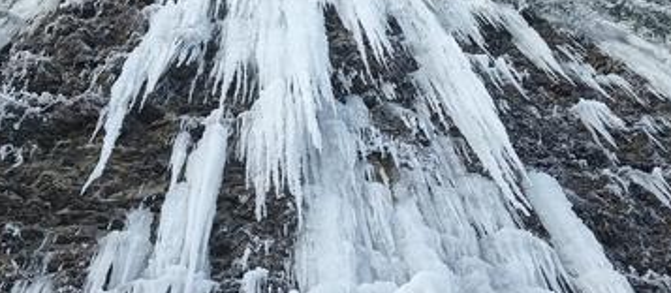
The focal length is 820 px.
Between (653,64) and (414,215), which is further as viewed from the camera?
(653,64)

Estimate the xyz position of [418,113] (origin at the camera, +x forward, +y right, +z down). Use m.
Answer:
(3.35, 0.33, -0.13)

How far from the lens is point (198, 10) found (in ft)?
13.2

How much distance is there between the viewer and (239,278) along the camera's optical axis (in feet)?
8.11

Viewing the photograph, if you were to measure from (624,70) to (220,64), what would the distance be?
1927mm

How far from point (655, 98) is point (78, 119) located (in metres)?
2.53

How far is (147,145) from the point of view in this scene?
3.12m

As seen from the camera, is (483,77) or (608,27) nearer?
(483,77)

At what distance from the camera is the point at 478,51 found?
3.93 metres

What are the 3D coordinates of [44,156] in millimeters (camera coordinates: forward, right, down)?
(3050, -1100, 39)

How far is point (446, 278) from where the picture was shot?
238 cm

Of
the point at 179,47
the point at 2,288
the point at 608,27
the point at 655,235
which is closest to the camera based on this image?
the point at 2,288

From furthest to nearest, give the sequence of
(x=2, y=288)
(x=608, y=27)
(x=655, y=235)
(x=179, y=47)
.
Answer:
(x=608, y=27) > (x=179, y=47) > (x=655, y=235) > (x=2, y=288)

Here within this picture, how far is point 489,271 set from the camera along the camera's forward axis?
253 centimetres

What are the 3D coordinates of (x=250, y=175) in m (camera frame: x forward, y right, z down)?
(2.93, -0.30, 0.10)

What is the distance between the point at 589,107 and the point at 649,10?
4.89ft

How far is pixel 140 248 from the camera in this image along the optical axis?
2564 millimetres

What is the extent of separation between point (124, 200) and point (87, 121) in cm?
59

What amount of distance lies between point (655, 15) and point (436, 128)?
207cm

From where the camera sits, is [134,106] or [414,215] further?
[134,106]

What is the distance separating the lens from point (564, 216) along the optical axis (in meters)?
2.88

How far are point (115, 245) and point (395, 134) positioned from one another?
1.18 metres

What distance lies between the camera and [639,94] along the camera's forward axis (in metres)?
3.79
